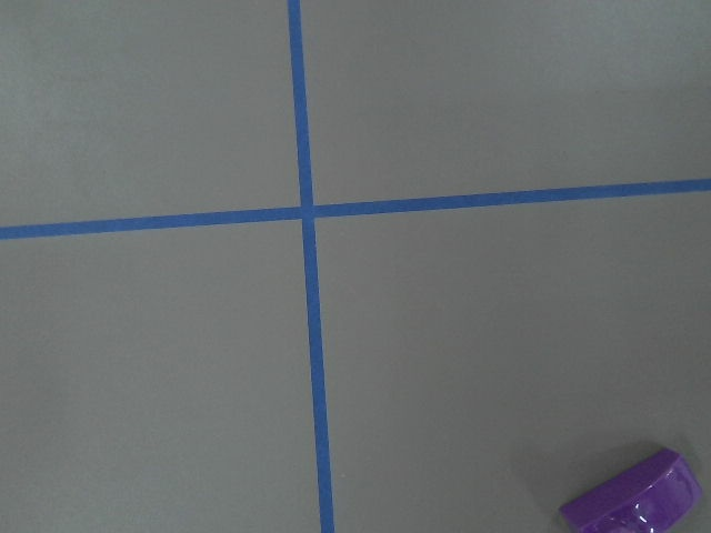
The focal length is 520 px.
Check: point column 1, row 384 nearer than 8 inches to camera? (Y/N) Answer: N
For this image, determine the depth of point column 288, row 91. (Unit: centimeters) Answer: Approx. 41.3 centimeters
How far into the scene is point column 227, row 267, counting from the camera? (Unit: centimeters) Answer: Approx. 40.2 centimeters
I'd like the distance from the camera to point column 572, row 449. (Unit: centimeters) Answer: Approx. 39.1 centimeters
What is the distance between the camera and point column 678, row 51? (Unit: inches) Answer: Approx. 16.3 inches
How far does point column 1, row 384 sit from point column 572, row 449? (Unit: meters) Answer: Approx. 0.440 meters
